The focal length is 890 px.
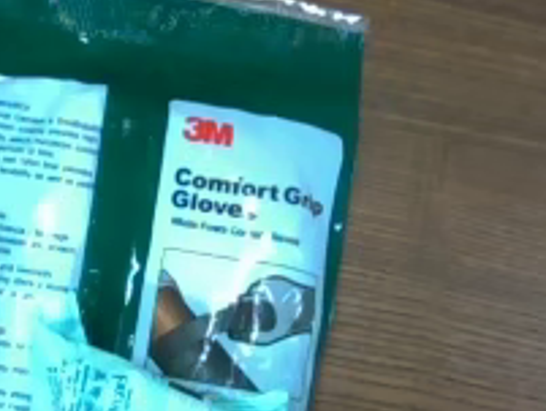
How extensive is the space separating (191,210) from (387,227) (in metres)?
0.073

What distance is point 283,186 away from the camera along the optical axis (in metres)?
0.282

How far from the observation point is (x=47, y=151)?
26.2cm

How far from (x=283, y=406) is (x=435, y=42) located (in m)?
0.143

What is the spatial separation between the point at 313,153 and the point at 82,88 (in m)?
0.077

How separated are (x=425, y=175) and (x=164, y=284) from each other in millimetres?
103

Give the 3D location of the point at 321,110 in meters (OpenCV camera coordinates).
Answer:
(0.015, -0.031, 0.298)

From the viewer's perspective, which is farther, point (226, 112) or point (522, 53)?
point (522, 53)

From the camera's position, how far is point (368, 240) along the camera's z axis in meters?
0.307

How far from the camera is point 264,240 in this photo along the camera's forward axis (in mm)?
277

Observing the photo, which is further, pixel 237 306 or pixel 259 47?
pixel 259 47

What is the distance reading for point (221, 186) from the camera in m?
0.276

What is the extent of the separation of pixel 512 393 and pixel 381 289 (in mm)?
56

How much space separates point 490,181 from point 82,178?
5.69 inches

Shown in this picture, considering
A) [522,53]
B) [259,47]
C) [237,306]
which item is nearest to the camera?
[237,306]

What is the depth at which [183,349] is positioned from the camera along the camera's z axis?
26.6 cm

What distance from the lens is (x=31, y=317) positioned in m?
0.253

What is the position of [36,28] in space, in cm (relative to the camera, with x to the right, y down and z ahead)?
(-7.5, -5.6, 27.2)

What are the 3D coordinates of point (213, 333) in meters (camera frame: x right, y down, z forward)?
(-0.019, 0.038, 0.269)

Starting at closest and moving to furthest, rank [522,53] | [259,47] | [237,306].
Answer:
[237,306] < [259,47] < [522,53]

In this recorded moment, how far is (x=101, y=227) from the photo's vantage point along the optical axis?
0.263 metres

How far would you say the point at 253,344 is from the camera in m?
0.271
